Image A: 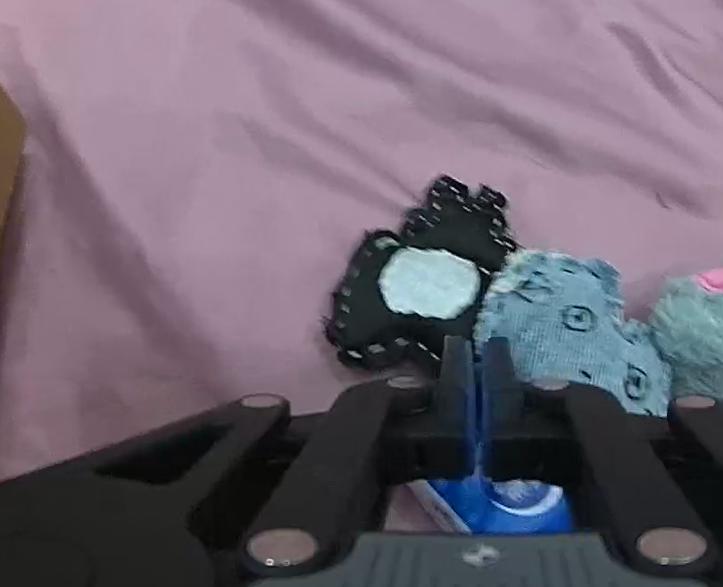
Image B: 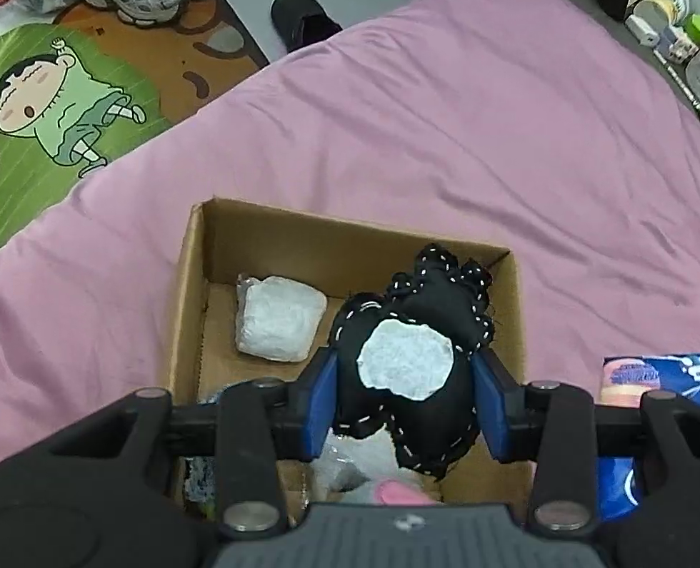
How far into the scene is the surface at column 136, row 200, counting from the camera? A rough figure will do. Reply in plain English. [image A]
From the lens, the surface at column 136, row 200 is about 8 in away.
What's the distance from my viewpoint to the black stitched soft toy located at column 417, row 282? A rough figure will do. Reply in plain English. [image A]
The camera sees the black stitched soft toy located at column 417, row 282 at a depth of 7 in.
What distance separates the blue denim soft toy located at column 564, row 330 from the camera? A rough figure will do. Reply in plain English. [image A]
The scene depth at the blue denim soft toy located at column 564, row 330 is 6 in.
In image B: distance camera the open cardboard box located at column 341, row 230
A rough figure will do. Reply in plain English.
Along the camera's viewing axis, the open cardboard box located at column 341, row 230 is 10 in out.
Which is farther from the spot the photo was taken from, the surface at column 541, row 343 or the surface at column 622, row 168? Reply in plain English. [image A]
Of the surface at column 541, row 343 and the surface at column 622, row 168, the more distant from the viewpoint is the surface at column 622, row 168.
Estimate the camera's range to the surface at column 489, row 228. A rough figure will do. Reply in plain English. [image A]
The surface at column 489, row 228 has a depth from the camera of 8 in.
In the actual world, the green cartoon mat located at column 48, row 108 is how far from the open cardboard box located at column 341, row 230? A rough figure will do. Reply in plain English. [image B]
As the crow flies, the green cartoon mat located at column 48, row 108 to the open cardboard box located at column 341, row 230 is 33 in.
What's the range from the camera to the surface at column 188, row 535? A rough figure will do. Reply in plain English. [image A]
The z-distance from the camera to the surface at column 188, row 535 is 3 in.
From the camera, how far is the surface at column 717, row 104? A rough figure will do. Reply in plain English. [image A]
From the look of it, the surface at column 717, row 104 is 9 in from the camera.
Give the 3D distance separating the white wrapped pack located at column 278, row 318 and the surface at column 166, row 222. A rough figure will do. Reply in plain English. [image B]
From the white wrapped pack located at column 278, row 318 to the surface at column 166, row 222 it is 4 in.
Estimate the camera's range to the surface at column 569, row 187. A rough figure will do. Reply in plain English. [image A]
The range from the camera to the surface at column 569, row 187 is 9 in.
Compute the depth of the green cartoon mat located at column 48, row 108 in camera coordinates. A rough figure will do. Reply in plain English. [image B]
The green cartoon mat located at column 48, row 108 sits 32 in from the camera.
